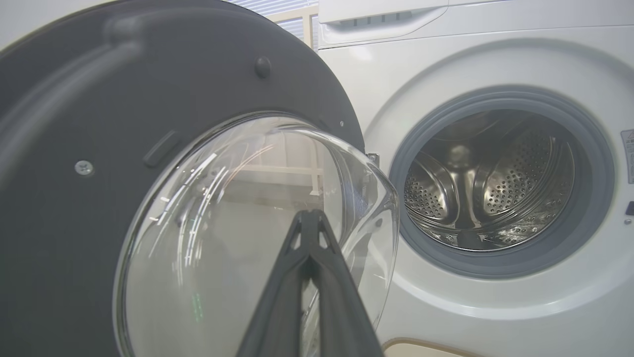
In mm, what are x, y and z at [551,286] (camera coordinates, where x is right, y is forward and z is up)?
(399, 393, -193)

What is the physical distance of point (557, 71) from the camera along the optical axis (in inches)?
12.07

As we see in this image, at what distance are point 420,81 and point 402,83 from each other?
1.09 inches

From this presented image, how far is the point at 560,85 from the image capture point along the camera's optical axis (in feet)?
1.018

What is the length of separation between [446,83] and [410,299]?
1.319ft

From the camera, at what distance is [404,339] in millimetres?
506

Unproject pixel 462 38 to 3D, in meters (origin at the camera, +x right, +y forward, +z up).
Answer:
(0.198, 0.322, 0.178)

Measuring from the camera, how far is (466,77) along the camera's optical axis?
0.344 m

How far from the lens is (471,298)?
454mm

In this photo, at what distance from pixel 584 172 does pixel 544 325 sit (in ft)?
0.894

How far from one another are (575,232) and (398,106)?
0.332 m

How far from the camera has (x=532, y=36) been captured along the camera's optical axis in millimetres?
300

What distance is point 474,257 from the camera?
1.488ft

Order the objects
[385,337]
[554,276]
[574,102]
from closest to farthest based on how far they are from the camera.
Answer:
1. [574,102]
2. [554,276]
3. [385,337]

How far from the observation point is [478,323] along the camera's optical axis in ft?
1.461

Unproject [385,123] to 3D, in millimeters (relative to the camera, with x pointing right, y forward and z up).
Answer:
(115, 402, 79)

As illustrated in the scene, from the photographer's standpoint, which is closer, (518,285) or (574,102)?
(574,102)

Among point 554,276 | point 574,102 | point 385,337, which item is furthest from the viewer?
point 385,337

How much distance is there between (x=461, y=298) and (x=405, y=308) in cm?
10.7

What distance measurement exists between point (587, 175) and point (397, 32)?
0.339 metres

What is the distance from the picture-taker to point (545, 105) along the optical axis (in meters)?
0.324

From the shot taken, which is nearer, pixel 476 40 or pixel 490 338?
pixel 476 40

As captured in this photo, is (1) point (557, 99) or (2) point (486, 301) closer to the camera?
(1) point (557, 99)
